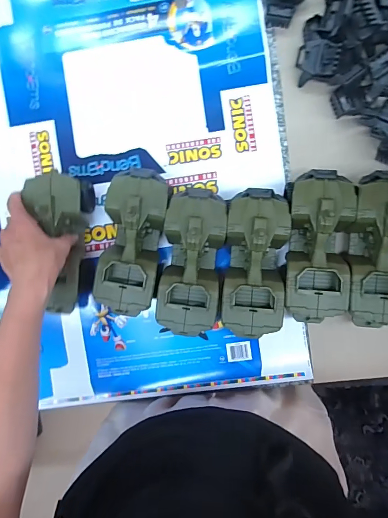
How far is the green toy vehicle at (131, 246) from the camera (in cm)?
48.0
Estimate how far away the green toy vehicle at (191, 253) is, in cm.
47.7
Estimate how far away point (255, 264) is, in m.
0.432
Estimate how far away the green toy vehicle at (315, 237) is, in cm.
46.4
